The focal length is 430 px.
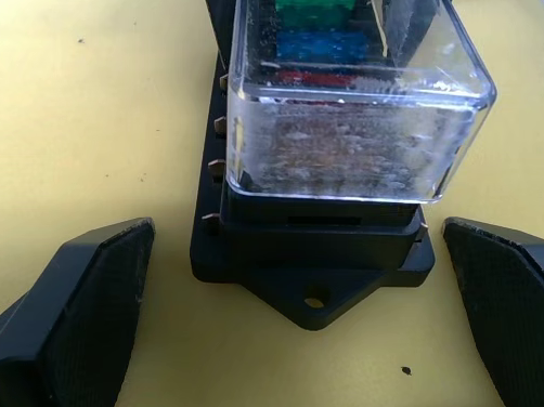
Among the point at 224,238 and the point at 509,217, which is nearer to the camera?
the point at 224,238

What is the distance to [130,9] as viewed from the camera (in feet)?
0.527

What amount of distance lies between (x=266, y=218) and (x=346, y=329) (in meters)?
0.030

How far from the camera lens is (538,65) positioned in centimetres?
14.6

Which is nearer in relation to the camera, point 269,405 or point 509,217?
point 269,405

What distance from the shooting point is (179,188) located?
108 millimetres

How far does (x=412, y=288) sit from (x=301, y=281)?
0.084 feet

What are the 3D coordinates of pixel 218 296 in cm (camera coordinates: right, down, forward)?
(-1.2, 2.0, 9.2)

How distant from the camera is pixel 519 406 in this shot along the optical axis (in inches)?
2.90

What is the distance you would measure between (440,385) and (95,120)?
110 mm

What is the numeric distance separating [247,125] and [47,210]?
0.067 metres

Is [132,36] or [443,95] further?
[132,36]

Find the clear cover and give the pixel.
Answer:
(345, 79)

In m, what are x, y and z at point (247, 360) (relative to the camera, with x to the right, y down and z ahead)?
(-0.005, 0.031, 0.083)

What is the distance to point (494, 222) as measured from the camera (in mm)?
106

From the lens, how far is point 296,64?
6.5 cm

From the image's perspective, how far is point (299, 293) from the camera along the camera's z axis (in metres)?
0.086

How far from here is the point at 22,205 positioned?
10.3 centimetres
